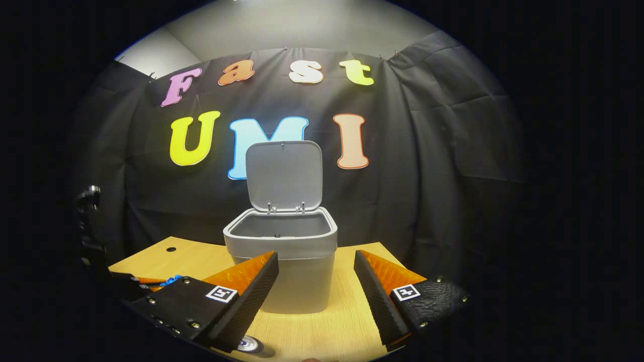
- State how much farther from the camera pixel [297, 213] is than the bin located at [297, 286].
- Around 157 millimeters deeper.
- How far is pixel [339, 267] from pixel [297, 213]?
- My estimate is 329 millimeters.
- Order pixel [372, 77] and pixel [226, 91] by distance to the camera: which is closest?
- That's pixel [226, 91].
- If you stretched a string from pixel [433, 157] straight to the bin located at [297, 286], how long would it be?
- That's roughly 840 millimeters.
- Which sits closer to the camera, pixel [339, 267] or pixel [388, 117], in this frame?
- That's pixel [339, 267].
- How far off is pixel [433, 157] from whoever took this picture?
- I'd estimate 661 millimeters.
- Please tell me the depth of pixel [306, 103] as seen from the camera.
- Estimated at 683 millimeters.
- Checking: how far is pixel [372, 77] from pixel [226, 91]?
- Straight line: 868 millimeters.
